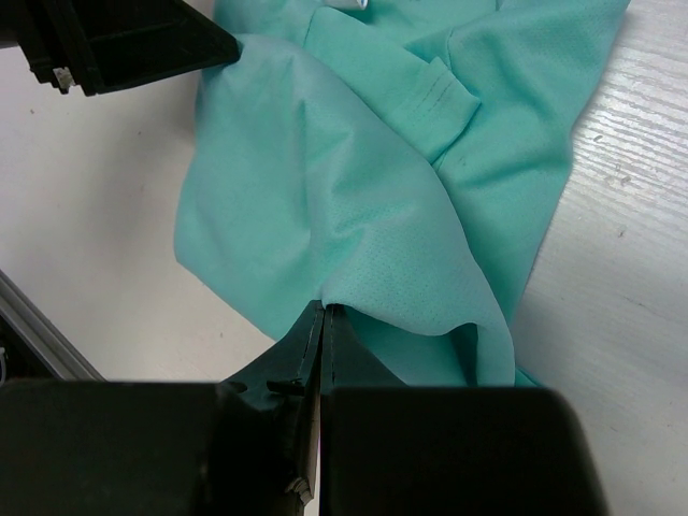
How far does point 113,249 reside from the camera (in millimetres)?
386

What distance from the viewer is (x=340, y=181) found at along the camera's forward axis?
6.69 inches

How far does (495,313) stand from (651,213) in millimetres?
85

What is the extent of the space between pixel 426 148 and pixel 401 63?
4.7 cm

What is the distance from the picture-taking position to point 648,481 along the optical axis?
0.618 feet

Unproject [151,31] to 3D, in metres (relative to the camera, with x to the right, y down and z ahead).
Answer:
(-0.100, -0.121, 0.216)

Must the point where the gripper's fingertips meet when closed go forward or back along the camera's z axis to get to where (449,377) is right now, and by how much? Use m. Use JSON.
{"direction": "forward", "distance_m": 0.031}

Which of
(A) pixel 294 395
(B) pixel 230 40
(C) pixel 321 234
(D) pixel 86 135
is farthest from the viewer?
(D) pixel 86 135

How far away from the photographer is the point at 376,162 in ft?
0.583

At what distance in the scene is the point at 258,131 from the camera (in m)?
0.240

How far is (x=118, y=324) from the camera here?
0.394 metres

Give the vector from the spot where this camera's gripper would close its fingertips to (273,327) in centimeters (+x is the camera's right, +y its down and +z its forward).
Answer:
(-3.6, 2.1, 10.2)

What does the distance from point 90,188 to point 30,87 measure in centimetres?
14.6

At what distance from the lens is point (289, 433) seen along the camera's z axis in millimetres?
52

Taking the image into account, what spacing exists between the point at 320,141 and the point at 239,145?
0.281 ft

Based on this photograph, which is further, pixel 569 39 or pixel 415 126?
pixel 415 126

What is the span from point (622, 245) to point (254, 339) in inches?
9.17

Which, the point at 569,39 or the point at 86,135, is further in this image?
the point at 86,135

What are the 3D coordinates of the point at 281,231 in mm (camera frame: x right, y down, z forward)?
(-36, -19, 241)

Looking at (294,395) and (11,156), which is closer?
(294,395)

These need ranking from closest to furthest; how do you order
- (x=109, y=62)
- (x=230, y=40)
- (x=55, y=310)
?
(x=109, y=62)
(x=230, y=40)
(x=55, y=310)

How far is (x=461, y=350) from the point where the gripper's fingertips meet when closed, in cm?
7.1

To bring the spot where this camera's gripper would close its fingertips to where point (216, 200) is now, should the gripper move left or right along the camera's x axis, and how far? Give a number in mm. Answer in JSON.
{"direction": "left", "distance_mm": 75}

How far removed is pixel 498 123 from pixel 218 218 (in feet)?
0.565

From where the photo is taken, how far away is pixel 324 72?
0.207 meters

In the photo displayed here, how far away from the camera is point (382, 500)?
28mm

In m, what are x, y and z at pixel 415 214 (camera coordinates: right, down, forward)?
(0.027, -0.019, 0.162)
